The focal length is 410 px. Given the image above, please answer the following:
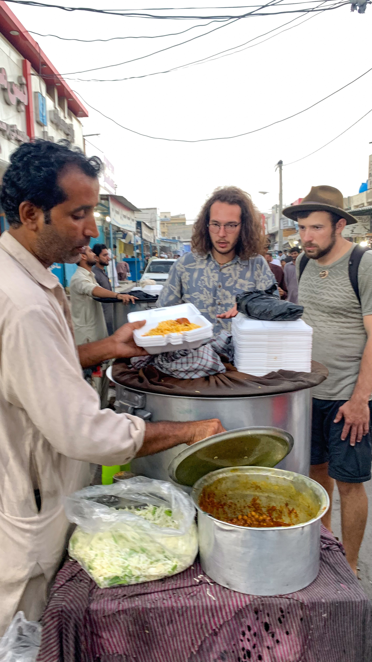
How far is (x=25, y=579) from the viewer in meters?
1.27

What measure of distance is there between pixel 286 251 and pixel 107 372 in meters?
30.2

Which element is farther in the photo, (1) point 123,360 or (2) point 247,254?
(2) point 247,254

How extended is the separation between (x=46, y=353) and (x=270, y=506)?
946 millimetres

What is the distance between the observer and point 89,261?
225 inches

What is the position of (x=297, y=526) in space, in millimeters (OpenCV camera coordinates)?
(297, 520, 1102)

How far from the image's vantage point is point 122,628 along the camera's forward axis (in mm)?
1164

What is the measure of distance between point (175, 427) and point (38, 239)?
761mm

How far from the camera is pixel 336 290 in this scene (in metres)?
2.49

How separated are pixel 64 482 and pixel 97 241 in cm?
2124

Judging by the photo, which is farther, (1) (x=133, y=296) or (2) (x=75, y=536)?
(1) (x=133, y=296)

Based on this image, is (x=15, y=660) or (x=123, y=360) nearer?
(x=15, y=660)

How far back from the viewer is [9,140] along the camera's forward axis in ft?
27.0

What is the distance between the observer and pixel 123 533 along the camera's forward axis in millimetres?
1254

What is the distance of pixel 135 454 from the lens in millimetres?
1292

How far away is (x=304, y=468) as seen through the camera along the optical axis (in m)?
1.81

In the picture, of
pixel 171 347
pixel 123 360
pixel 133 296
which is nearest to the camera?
pixel 171 347

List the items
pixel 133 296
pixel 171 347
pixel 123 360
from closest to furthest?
pixel 171 347
pixel 123 360
pixel 133 296

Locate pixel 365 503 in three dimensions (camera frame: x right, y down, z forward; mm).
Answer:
(1057, 1017, 2432)

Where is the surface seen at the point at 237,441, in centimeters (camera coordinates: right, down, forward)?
(17, 37, 137)

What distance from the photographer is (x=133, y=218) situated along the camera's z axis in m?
24.0

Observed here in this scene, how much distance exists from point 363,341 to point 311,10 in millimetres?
5866

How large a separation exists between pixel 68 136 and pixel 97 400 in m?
13.0
